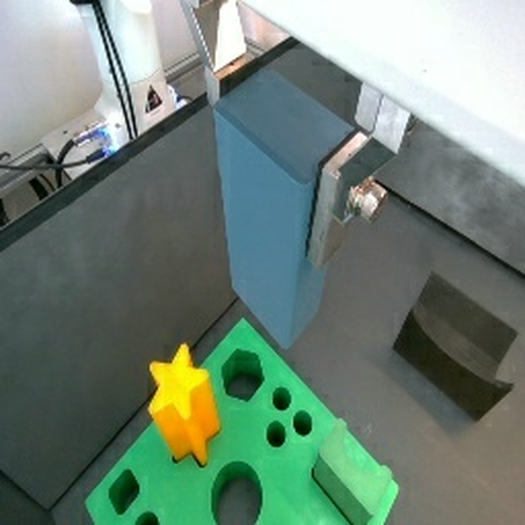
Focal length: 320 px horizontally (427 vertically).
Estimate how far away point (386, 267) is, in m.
0.530
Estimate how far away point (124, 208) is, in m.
0.413
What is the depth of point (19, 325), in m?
0.352
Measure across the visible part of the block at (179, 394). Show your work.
Real size ≈ 9.6 cm
Opposite edges: (164, 364), (206, 448)
Apparent size = √((206 - 164)² + (448 - 364)²) = 94 px
